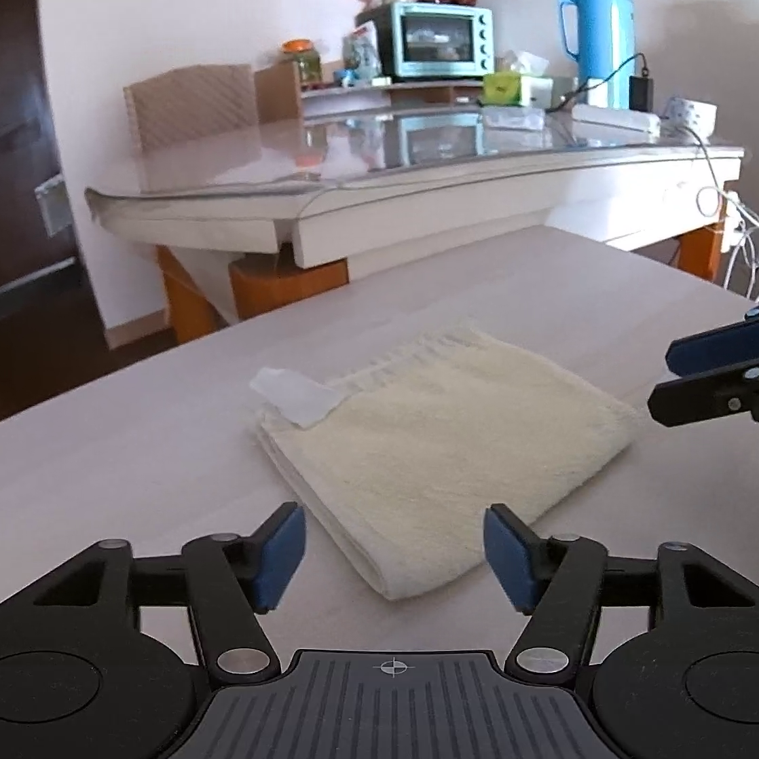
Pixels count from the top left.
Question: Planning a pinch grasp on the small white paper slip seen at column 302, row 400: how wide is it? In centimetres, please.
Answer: 2.3 centimetres

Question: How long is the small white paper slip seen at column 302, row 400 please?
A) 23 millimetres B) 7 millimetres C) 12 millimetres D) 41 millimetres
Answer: D

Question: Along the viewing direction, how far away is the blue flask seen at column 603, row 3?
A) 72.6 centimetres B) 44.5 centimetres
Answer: A

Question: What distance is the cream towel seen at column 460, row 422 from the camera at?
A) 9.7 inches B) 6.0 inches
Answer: A

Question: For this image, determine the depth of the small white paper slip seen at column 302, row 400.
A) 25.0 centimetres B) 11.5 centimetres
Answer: A

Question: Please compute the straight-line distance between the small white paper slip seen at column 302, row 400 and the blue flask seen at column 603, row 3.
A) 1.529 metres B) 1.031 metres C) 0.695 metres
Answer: B

